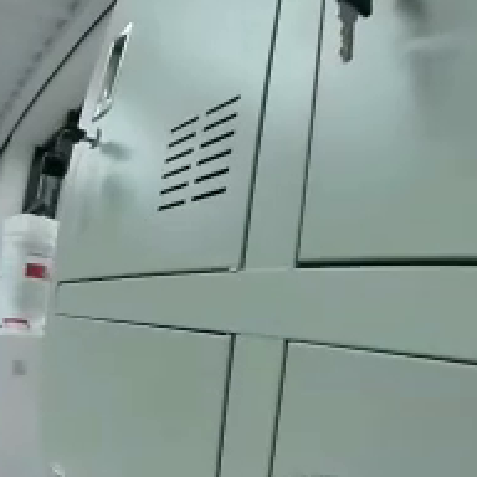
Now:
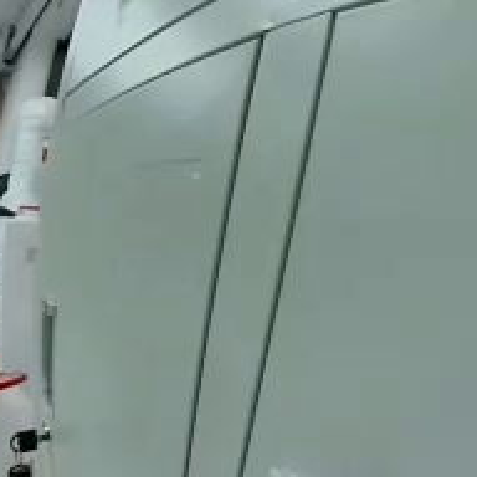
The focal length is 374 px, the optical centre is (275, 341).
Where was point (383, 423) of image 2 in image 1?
out of view
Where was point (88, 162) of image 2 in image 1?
[89, 367]
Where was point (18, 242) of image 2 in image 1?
[4, 354]
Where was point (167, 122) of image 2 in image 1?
[160, 374]
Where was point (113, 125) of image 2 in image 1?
[110, 346]
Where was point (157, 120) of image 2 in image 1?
[151, 366]
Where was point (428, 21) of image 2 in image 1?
[352, 375]
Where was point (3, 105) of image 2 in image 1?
out of view
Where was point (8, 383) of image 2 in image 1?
out of view
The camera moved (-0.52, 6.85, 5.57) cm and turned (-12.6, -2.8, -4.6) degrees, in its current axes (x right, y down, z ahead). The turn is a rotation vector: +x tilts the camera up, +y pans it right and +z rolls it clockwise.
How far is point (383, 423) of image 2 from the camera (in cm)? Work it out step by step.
In image 1: out of view, so can't triangulate
Depth ~ 9.3 cm
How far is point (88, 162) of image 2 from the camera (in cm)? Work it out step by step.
In image 1: (89, 367)
Lens distortion: too large to triangulate
Depth ~ 22.3 cm
